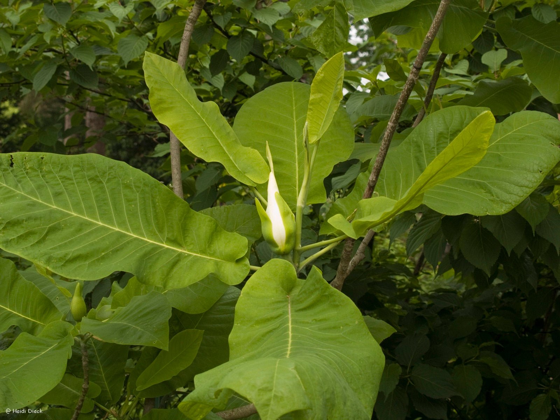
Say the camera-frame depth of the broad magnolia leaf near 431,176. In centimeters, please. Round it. Approx. 90 centimeters
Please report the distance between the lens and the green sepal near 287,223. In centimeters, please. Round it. Approx. 97 centimeters
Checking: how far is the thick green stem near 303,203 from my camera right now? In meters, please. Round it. Approx. 1.06 meters
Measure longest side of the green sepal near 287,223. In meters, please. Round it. Approx. 0.08 meters
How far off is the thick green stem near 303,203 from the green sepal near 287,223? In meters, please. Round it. Approx. 0.09 meters
